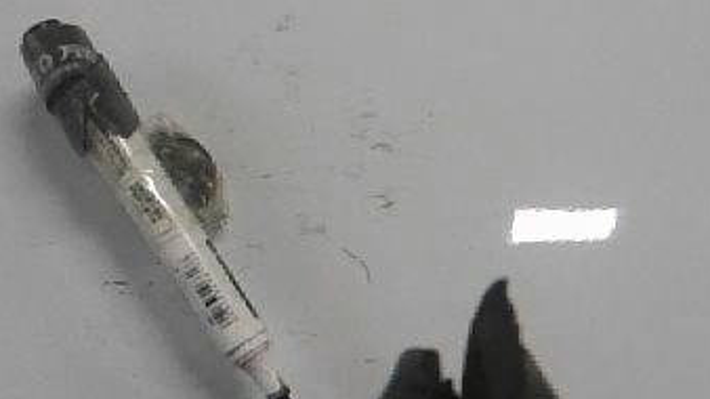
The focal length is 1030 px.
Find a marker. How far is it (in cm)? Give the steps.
Pixel: (82, 95)
Endpoints: (143, 237), (216, 185)
Size in the image = √((216 − 143)² + (237 − 185)²) = 90 px
Actual size ≈ 2.8 cm
Distance = focal length × actual size / size in the image = 1030 × 2.8 / 90 = 32.0 cm
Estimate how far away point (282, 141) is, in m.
0.328
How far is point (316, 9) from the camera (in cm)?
33.3
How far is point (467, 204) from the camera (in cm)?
32.8
